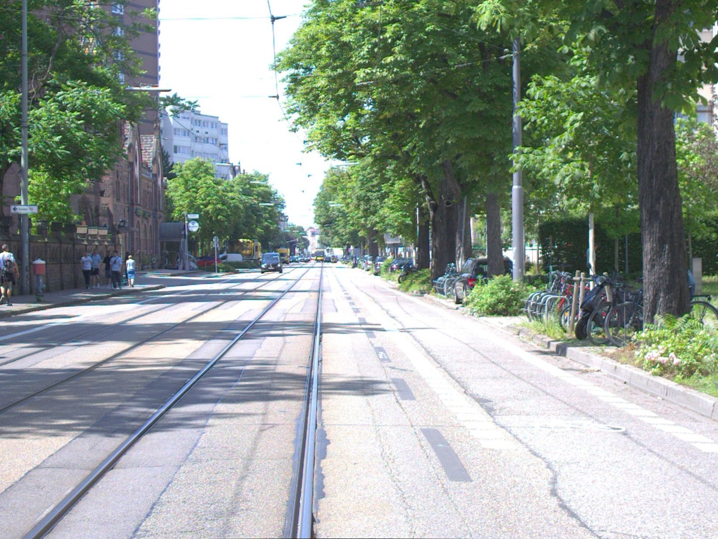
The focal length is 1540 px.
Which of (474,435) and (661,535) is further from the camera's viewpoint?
(474,435)

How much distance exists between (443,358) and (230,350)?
3.85 metres

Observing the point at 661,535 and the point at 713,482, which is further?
the point at 713,482

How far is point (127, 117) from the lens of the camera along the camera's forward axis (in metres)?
61.1

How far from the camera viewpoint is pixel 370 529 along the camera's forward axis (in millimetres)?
8614

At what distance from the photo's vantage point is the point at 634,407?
16402mm

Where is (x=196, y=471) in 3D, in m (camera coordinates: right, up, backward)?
(-1.15, -1.42, -10.88)

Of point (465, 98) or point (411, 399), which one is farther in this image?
point (465, 98)

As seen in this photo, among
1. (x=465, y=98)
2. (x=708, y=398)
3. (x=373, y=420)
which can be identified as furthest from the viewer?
(x=465, y=98)

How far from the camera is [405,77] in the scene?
133ft

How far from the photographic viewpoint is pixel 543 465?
1156 cm

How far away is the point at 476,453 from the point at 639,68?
1012 cm

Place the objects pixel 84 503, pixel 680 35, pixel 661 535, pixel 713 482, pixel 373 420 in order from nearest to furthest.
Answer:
pixel 661 535, pixel 84 503, pixel 713 482, pixel 373 420, pixel 680 35

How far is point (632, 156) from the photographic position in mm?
27078

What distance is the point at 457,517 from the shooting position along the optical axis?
9.13 metres

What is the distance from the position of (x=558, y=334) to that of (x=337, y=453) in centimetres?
1648

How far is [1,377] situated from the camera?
1971 centimetres

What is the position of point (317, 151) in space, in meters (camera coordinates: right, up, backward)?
(-1.99, 5.56, -72.88)

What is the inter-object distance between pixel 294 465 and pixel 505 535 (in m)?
3.01

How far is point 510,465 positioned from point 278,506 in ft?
8.91

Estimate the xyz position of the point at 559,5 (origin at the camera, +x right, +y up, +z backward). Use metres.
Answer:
(2.85, 3.72, -21.88)

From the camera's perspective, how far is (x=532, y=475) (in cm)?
1100

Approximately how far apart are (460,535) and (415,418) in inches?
238
